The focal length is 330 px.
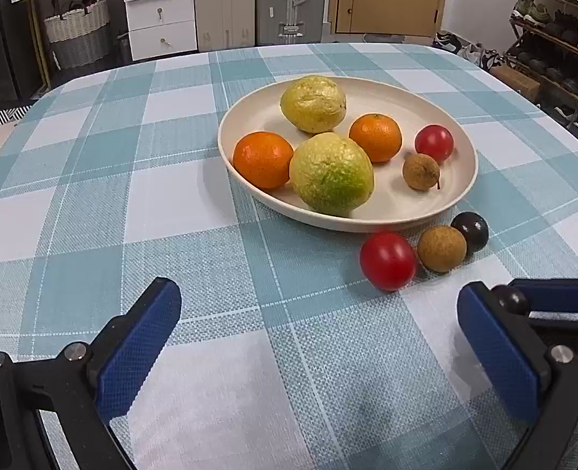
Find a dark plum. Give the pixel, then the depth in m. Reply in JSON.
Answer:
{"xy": [470, 230], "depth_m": 0.212}

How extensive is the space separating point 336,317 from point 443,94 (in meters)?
0.372

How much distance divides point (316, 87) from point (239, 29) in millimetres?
1858

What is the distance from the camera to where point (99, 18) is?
5.023ft

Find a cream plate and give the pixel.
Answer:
(457, 192)

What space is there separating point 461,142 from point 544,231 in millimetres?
118

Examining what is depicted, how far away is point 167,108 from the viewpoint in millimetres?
369

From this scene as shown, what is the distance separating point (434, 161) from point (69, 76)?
7.827 feet

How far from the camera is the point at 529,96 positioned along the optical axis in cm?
138.4

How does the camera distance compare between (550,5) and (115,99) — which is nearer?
(115,99)

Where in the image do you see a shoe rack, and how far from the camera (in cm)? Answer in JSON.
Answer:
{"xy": [570, 25], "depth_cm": 105.6}

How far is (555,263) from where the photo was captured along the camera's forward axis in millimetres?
212

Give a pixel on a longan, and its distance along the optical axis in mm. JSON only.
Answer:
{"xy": [441, 247], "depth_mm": 198}

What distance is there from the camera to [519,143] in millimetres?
328

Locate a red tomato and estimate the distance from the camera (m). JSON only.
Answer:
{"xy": [387, 261], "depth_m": 0.189}

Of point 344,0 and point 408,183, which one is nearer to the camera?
point 408,183

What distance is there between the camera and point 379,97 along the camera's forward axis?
34.7cm

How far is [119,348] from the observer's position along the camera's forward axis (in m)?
0.074

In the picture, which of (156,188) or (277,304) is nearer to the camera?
(277,304)

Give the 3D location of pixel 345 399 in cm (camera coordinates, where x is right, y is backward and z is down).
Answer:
(2.9, -16.5, 9.1)

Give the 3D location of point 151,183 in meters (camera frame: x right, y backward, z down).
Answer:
(-0.125, -0.278, -0.043)

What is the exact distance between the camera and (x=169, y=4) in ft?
5.137
